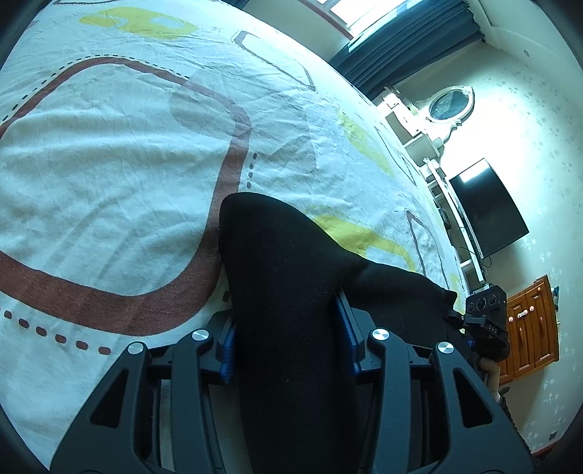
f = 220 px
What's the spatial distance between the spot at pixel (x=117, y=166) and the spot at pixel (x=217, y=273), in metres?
0.089m
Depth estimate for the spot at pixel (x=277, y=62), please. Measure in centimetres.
40.5cm
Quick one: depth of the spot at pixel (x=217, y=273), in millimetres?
115mm
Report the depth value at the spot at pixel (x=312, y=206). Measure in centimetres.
21.1cm
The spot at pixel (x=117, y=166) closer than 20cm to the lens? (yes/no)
yes
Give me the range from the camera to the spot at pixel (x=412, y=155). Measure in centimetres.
201.3cm
